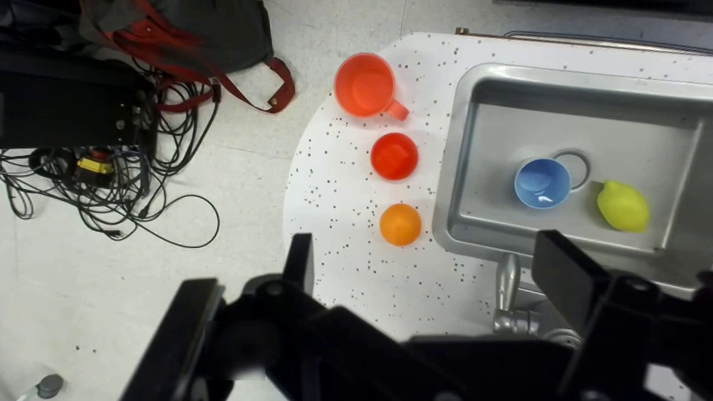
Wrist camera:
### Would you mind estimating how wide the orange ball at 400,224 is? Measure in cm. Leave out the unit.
4.2

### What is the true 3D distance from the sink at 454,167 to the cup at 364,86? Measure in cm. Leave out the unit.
11.9

